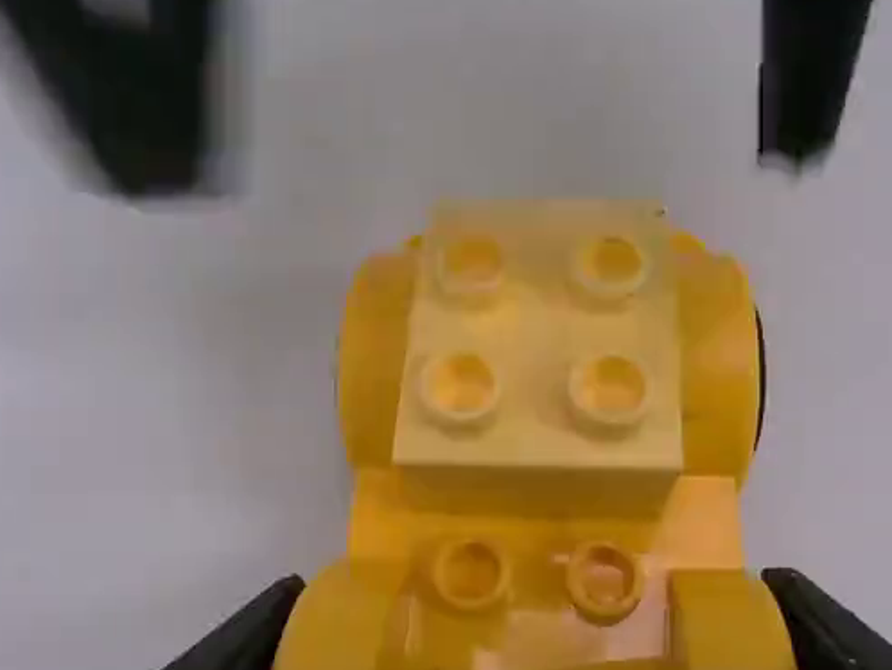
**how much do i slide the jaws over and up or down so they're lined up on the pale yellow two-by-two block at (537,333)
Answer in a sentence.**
Centering the claw on the pale yellow two-by-two block at (537,333) means moving it 0 mm left and 39 mm up.

